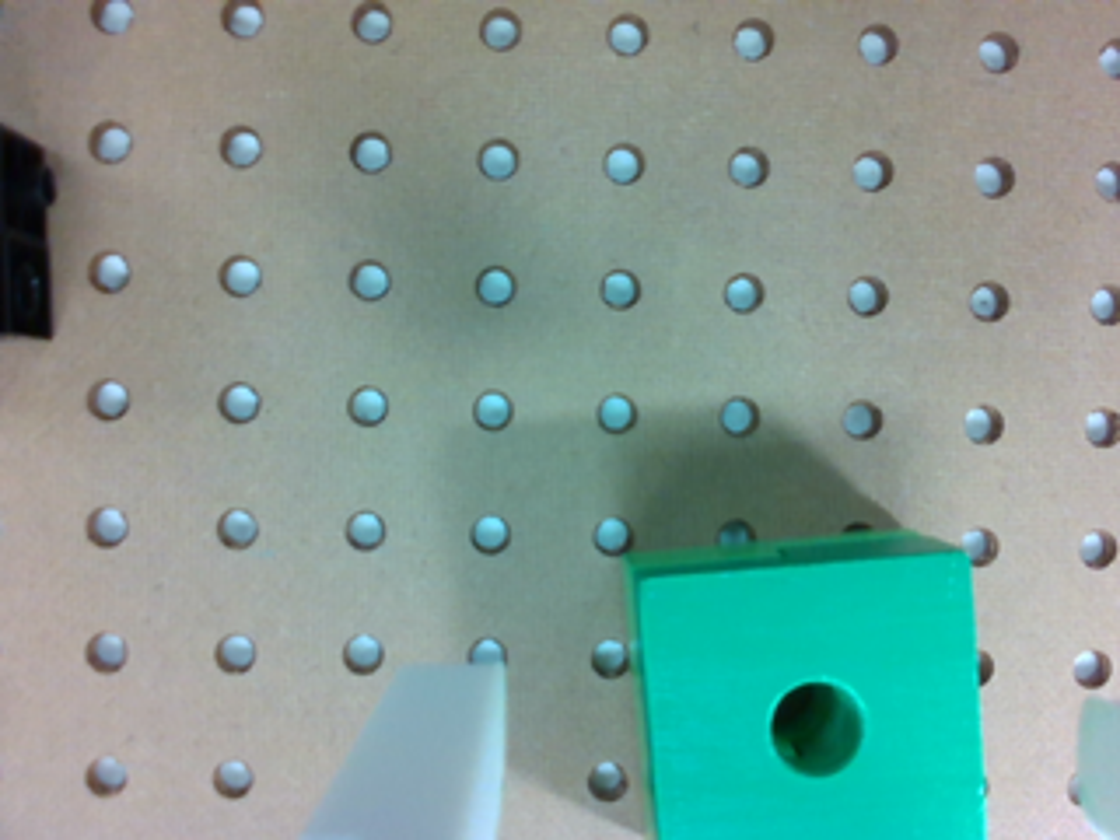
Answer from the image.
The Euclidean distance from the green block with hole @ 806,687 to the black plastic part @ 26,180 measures 18 cm.
